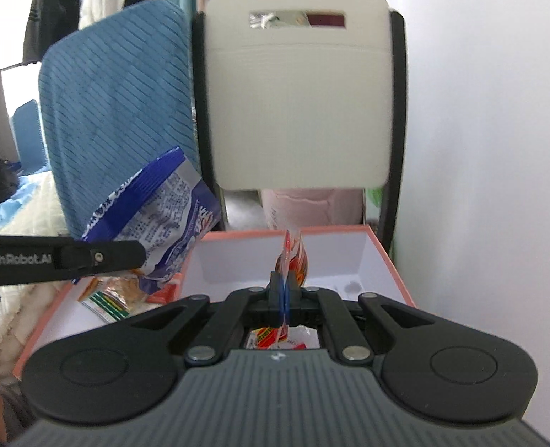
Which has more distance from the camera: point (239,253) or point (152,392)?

point (239,253)

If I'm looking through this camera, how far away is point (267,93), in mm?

386 mm

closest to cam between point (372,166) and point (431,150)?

point (372,166)

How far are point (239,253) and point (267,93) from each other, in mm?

269 mm

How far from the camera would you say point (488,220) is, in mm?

382 mm

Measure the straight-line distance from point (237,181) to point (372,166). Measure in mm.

235 mm

